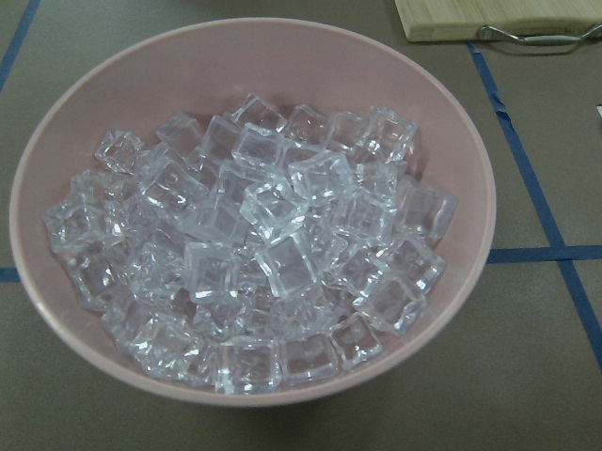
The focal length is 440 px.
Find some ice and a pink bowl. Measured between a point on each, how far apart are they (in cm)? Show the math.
Ice: at (181, 132), depth ≈ 24.7 cm
Pink bowl: at (199, 69), depth ≈ 25.1 cm
Offset across the image ≈ 3.8 cm
Depth offset = 25.1 - 24.7 = 0.4 cm
Distance = √(offset across the image² + depth offset²) = √(3.8² + 0.4²) = 3.8 cm
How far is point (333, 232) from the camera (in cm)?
21.4
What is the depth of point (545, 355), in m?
0.247
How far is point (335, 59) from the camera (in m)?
0.249
